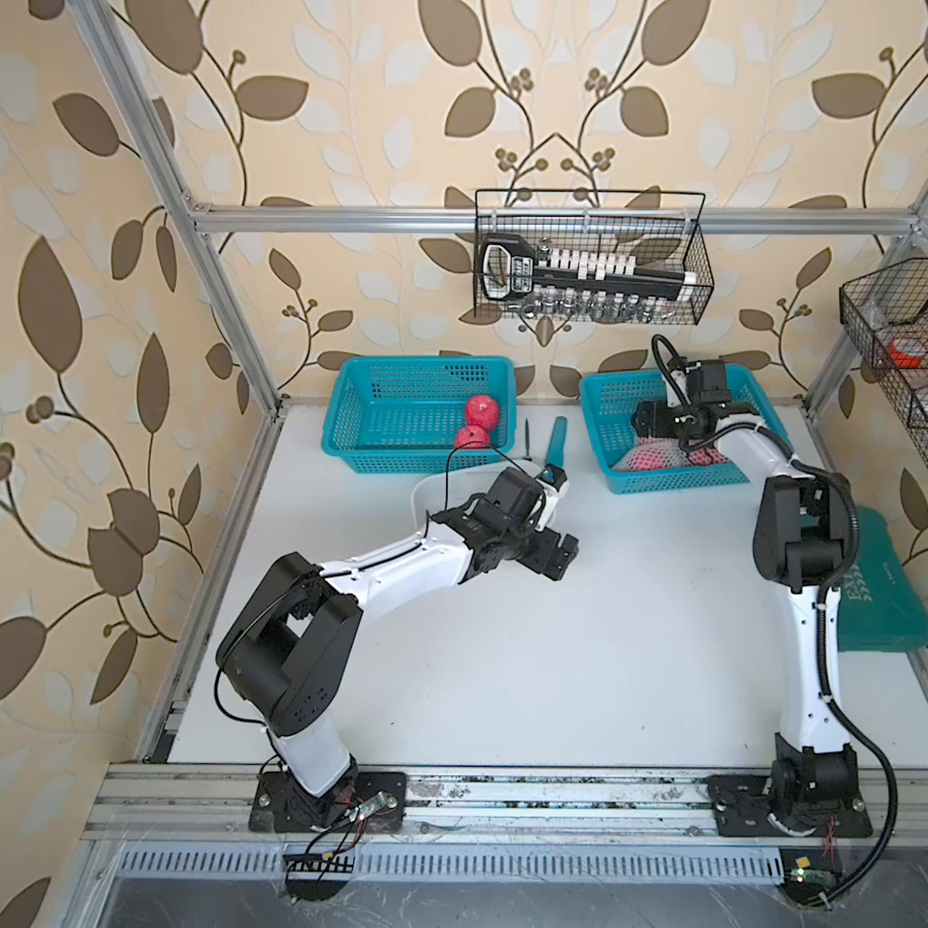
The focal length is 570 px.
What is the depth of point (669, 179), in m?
0.902
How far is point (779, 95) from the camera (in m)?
0.806
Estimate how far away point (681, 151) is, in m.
0.870
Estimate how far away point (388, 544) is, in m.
0.576
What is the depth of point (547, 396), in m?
1.263
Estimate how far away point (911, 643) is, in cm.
86.4
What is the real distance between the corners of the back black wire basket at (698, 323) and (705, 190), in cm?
20.4
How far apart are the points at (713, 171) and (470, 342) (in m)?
0.517
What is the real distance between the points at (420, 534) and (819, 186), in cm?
83.5
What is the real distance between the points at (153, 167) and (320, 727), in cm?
84.4
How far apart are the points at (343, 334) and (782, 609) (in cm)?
89.9
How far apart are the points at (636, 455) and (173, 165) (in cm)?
89.3
